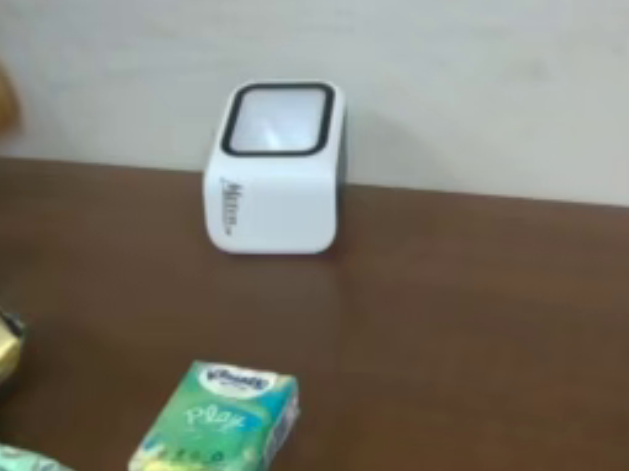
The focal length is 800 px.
* **point x=499, y=467 depth (from camera) (inches):** 14
* **point x=235, y=400 depth (from camera) (inches):** 14
* **point x=410, y=331 depth (from camera) (inches):** 18
* **point x=16, y=62 depth (from camera) (inches):** 28
* **point x=50, y=57 depth (from camera) (inches):** 28
* **point x=484, y=383 depth (from camera) (inches):** 16
